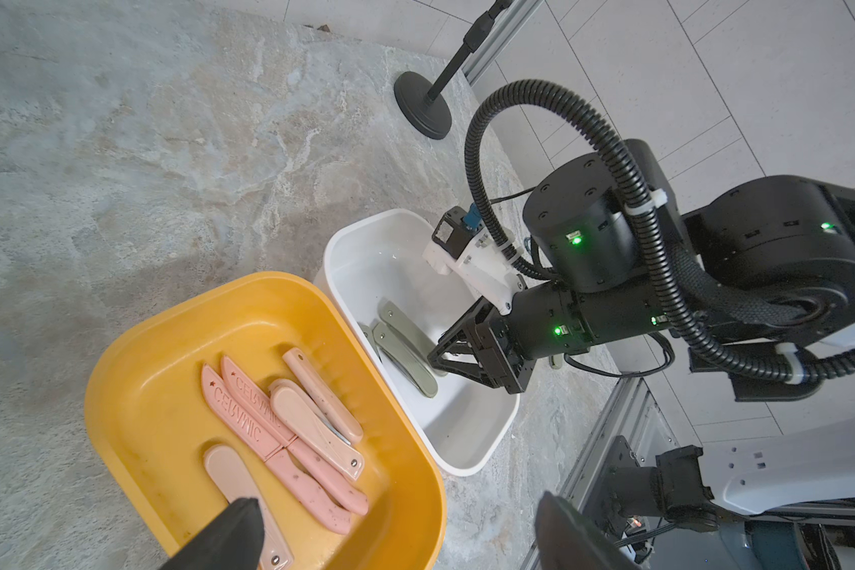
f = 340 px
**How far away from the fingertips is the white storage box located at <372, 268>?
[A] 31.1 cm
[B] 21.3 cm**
[A]

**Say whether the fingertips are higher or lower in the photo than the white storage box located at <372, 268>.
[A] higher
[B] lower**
[B]

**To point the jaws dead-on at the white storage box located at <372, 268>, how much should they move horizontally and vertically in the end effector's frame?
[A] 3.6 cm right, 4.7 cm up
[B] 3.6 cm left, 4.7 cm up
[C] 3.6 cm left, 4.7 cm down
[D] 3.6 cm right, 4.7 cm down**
[C]

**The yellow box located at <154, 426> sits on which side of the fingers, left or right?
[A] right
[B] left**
[B]

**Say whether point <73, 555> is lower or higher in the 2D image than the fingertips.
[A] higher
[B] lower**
[B]

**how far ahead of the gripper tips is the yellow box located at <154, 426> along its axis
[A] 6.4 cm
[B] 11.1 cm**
[B]

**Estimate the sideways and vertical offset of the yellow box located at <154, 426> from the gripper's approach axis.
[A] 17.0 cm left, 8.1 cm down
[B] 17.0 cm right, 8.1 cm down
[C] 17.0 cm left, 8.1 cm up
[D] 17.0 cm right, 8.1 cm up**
[A]

